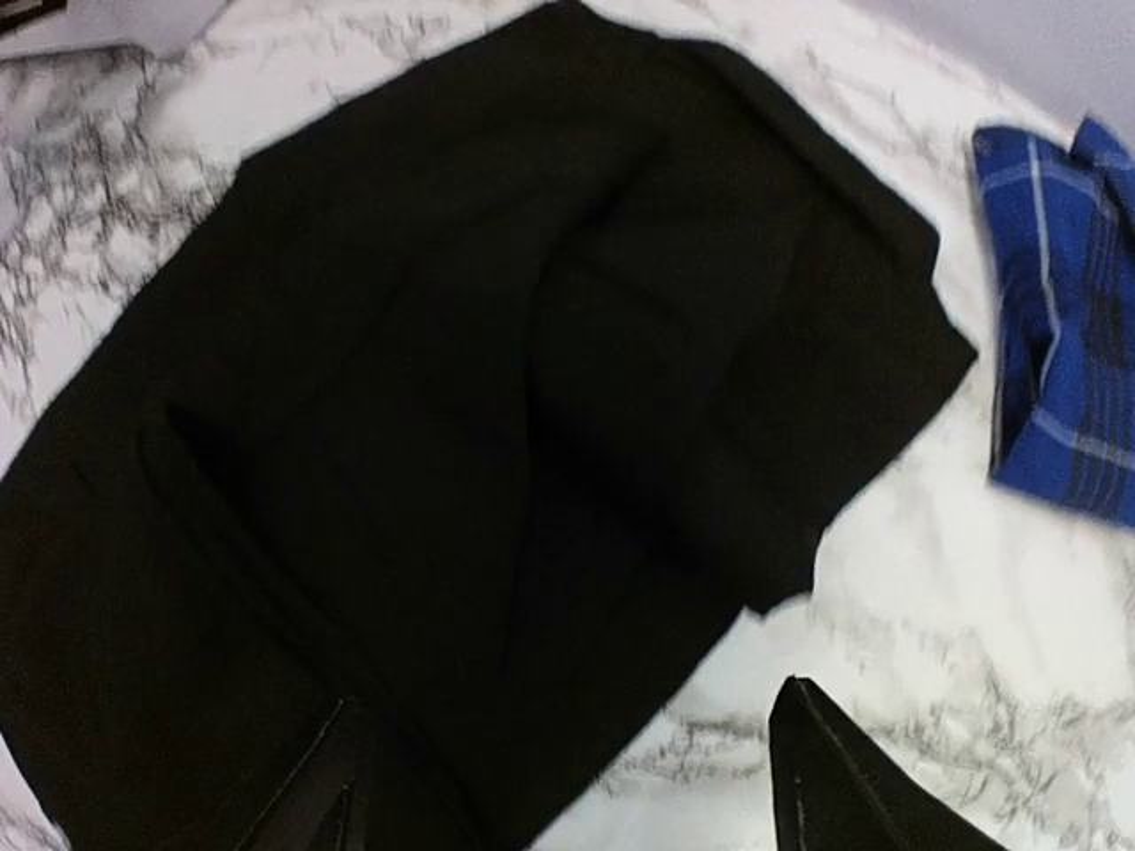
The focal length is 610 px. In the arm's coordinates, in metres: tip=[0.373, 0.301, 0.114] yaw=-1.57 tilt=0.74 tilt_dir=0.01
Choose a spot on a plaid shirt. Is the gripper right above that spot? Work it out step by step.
Plaid shirt: at (1057, 204)
Where the gripper would land: (560, 666)
Gap right in the picture ≈ 0.224 m
Gap up in the picture ≈ 0.168 m
Picture right, in the arm's axes = (cos(yaw), sin(yaw)) = (cos(-1.57), sin(-1.57)) = (0.001, -1.000)
Picture up, in the arm's axes = (-sin(yaw), cos(yaw)) = (1.000, 0.001)
Move = gap right × picture right + gap up × picture up = 0.224 × (0.001, -1.000) + 0.168 × (1.000, 0.001) = (0.168, -0.224) m
Goal = tip + move = (0.373, 0.301) + (0.168, -0.224) = (0.541, 0.077) m
Distance to move = √(0.168² + (-0.224)²) = 0.280 m
Lined up (within 0.02 m)? 0.280 ≥ 0.02, so no
